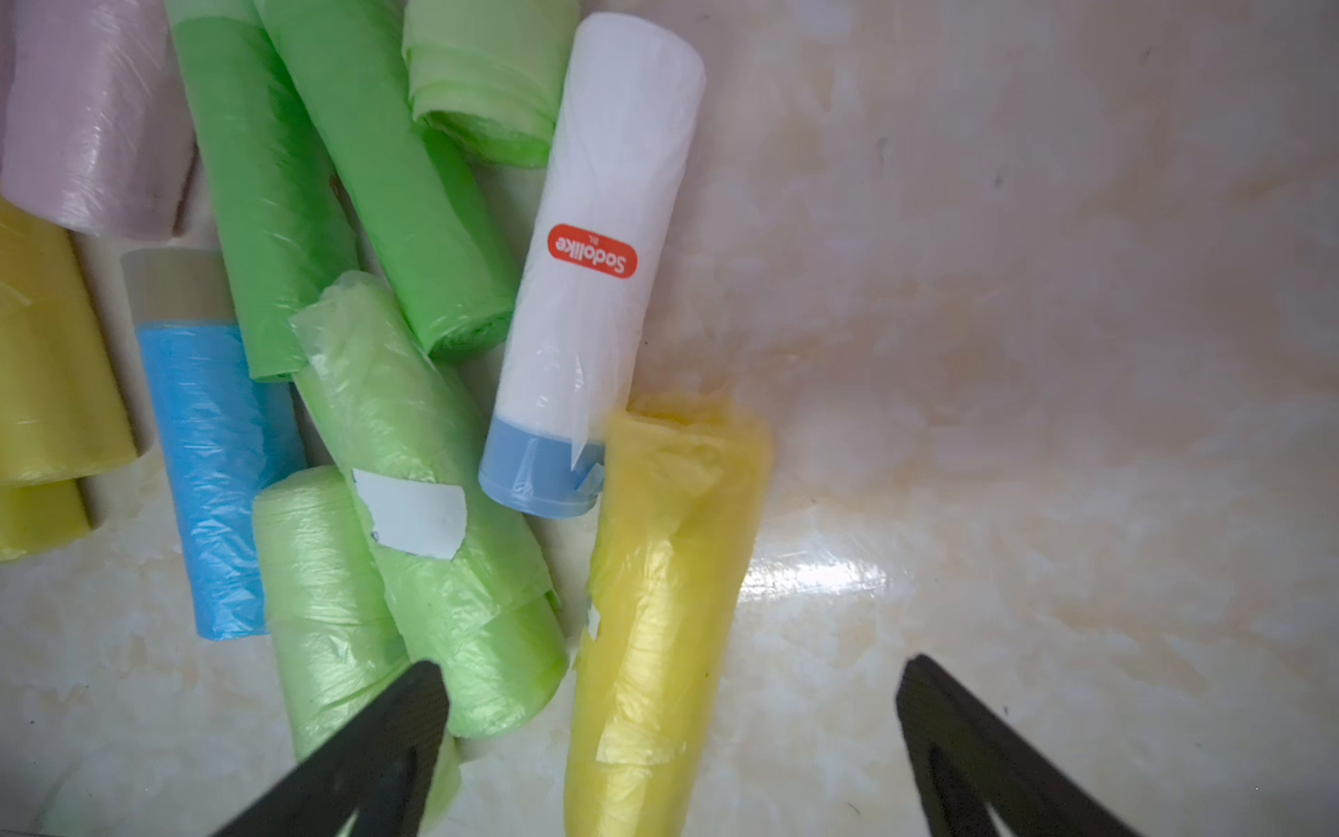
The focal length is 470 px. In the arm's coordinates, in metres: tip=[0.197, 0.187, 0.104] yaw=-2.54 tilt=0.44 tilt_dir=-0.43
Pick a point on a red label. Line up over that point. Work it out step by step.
Red label: at (583, 248)
Where the gripper would land: (705, 580)
Error right in the image: about -0.040 m
Error up in the image: about 0.095 m
Image right, in the arm's axes = (cos(yaw), sin(yaw)) = (cos(-2.54), sin(-2.54)) = (-0.824, -0.566)
Image up, in the arm's axes = (-sin(yaw), cos(yaw)) = (0.566, -0.824)
Move = error right * image right + error up * image up = -0.040 * (-0.824, -0.566) + 0.095 * (0.566, -0.824) = (0.087, -0.056) m
Goal = tip + move = (0.197, 0.187) + (0.087, -0.056) = (0.284, 0.131) m
Distance to move = sqrt(0.087^2 + (-0.056)^2) = 0.103 m
Lined up before moving (within 0.02 m)? 0.103 >= 0.02, so no
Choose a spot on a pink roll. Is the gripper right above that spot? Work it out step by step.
Pink roll: at (132, 137)
Where the gripper would land: (705, 580)
Error right in the image: about -0.230 m
Error up in the image: about 0.144 m
Image right, in the arm's axes = (cos(yaw), sin(yaw)) = (cos(-2.54), sin(-2.54)) = (-0.824, -0.566)
Image up, in the arm's axes = (-sin(yaw), cos(yaw)) = (0.566, -0.824)
Move = error right * image right + error up * image up = -0.230 * (-0.824, -0.566) + 0.144 * (0.566, -0.824) = (0.271, 0.012) m
Goal = tip + move = (0.197, 0.187) + (0.271, 0.012) = (0.468, 0.199) m
Distance to move = sqrt(0.271^2 + 0.012^2) = 0.271 m
Lined up (within 0.02 m)? 0.271 >= 0.02, so no
